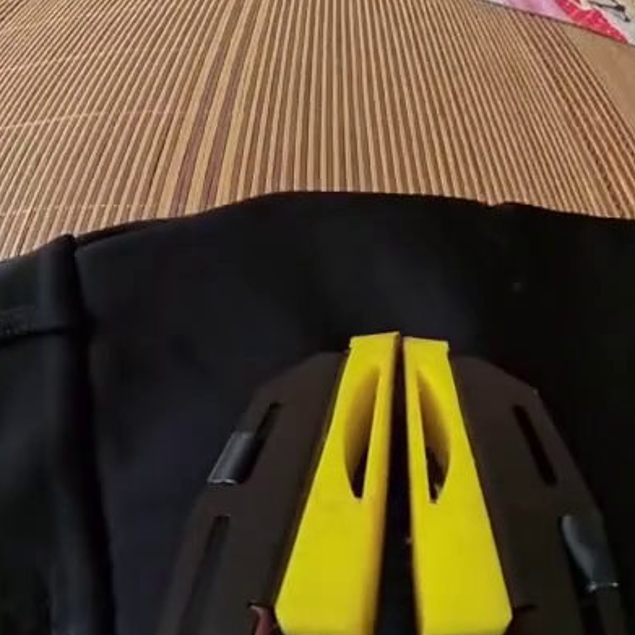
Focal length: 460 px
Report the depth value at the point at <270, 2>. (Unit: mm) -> 474 mm
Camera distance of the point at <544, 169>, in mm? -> 372 mm
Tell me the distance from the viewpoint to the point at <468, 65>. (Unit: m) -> 0.450 m
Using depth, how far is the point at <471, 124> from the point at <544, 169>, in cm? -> 8.1 cm
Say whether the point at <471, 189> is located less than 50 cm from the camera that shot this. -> yes
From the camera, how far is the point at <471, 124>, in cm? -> 39.1 cm
